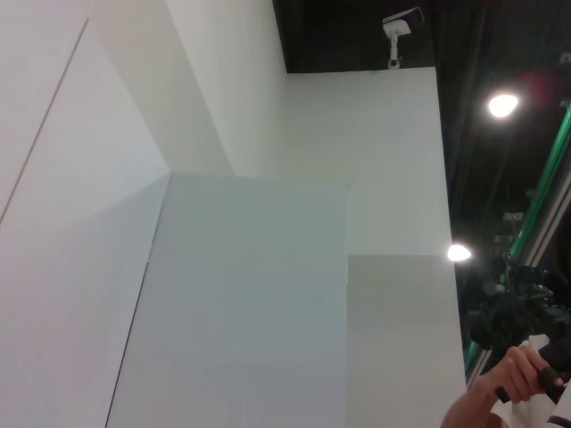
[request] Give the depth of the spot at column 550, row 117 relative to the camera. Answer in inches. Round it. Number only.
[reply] 156
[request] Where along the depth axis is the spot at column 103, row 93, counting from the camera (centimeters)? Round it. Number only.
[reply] 88
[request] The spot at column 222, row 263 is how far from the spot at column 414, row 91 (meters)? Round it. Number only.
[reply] 1.79
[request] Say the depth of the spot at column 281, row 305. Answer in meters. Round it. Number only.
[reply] 1.01
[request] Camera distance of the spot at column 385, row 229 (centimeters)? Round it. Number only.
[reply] 217
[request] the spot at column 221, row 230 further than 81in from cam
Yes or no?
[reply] no
